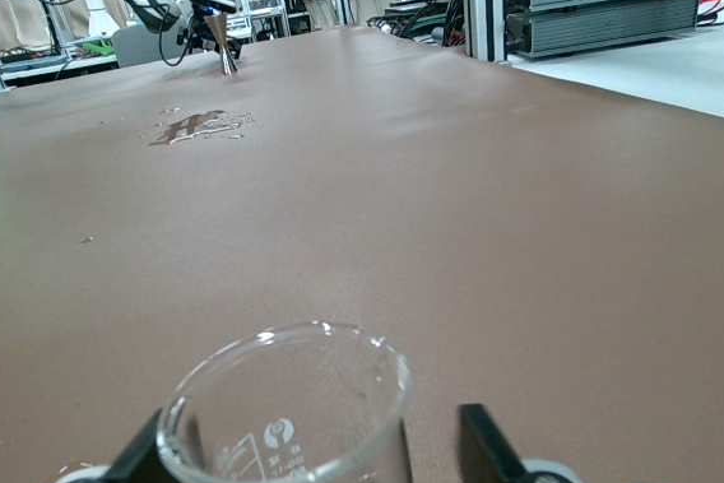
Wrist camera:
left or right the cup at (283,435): Left.
